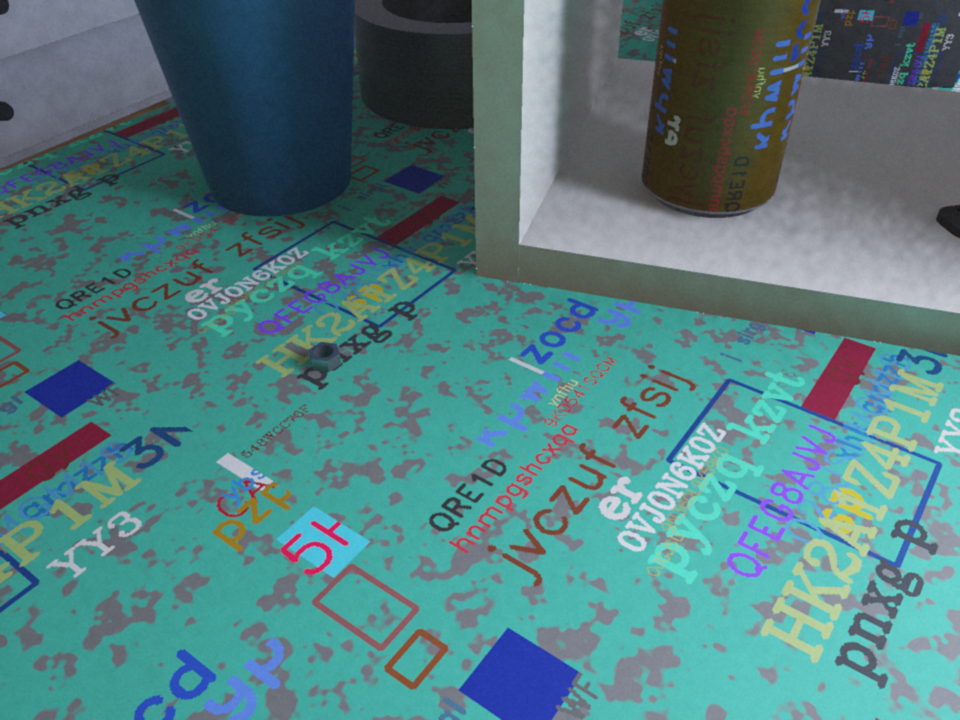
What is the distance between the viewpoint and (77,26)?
116.9cm

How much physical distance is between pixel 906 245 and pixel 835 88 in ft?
0.49

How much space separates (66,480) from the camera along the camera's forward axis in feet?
0.81

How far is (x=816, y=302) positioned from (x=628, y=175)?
0.333 feet

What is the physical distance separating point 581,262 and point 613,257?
1.2cm

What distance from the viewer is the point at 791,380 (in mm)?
277

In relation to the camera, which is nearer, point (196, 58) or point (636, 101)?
point (196, 58)

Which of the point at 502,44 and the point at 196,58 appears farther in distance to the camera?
the point at 196,58

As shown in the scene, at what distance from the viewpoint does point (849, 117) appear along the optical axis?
0.40 metres

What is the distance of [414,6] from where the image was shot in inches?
18.62

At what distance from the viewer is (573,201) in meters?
0.34

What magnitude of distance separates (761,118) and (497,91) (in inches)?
3.77

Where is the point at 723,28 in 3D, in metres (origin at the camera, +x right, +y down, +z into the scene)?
(0.081, -0.110, 0.278)

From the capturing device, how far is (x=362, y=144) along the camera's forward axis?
16.48 inches

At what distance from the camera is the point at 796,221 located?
323 millimetres

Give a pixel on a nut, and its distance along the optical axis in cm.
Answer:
[328,355], 28.9 cm

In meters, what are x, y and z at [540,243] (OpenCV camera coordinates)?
(0.023, -0.043, 0.313)

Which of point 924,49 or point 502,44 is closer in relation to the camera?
point 502,44
